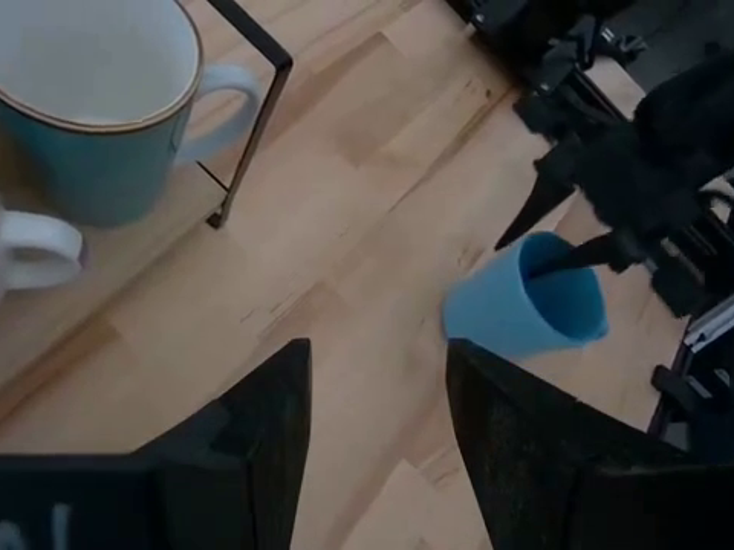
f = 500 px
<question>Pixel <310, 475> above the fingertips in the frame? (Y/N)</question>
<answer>N.</answer>
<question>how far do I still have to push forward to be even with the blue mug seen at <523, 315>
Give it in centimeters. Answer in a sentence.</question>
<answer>The approach-axis offset between the TCP and the blue mug seen at <523, 315> is 21.3 cm.</answer>
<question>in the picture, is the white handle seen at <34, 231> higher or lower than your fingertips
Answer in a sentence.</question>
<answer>In the picture, the white handle seen at <34, 231> appears higher than the fingertips.</answer>
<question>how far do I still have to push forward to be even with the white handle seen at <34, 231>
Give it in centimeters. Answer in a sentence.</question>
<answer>The approach-axis offset between the TCP and the white handle seen at <34, 231> is 10.6 cm.</answer>
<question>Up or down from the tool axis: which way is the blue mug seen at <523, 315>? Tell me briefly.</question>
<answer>Go down.</answer>
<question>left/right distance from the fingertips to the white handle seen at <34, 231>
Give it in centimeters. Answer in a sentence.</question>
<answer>The side-to-side move that centers the gripper on the white handle seen at <34, 231> is 14.1 cm to the left.</answer>
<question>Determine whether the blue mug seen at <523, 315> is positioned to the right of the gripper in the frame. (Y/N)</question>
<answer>Y.</answer>
